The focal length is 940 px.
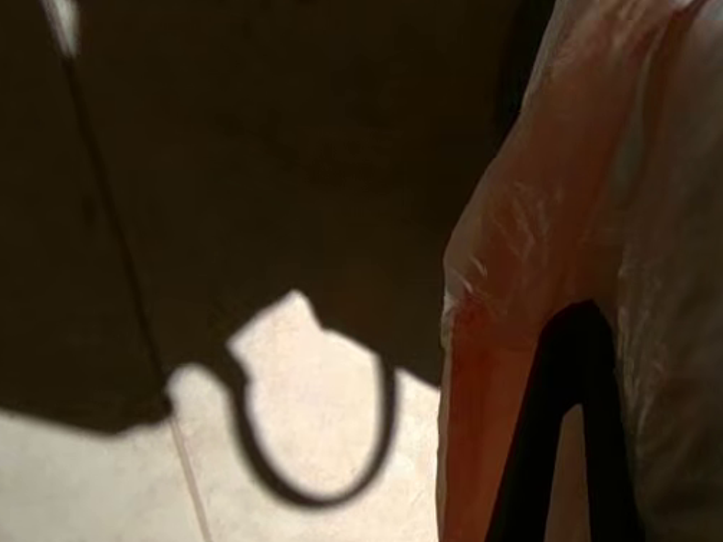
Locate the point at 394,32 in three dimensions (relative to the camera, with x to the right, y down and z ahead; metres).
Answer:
(0.013, -0.080, 0.330)

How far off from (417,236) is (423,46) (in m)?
0.067

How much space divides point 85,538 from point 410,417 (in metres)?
0.132

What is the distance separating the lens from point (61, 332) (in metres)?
0.358

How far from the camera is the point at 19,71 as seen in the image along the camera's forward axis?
33.3 centimetres

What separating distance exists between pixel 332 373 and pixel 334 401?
0.012 m

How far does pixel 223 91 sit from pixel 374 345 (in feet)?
0.341

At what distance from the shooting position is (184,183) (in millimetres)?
344

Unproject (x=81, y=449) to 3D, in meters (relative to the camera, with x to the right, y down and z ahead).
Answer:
(-0.101, 0.067, 0.371)

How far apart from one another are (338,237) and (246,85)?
0.059m

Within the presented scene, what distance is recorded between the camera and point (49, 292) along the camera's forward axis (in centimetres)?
35.4

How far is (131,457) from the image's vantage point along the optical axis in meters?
0.373

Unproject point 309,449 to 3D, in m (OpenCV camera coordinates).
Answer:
(-0.019, 0.070, 0.374)

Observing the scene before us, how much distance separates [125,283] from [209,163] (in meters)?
0.052

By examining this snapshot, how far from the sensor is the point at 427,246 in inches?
13.87

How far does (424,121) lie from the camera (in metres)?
0.339

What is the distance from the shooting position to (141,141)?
1.114 feet

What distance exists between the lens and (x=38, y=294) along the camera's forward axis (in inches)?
13.92
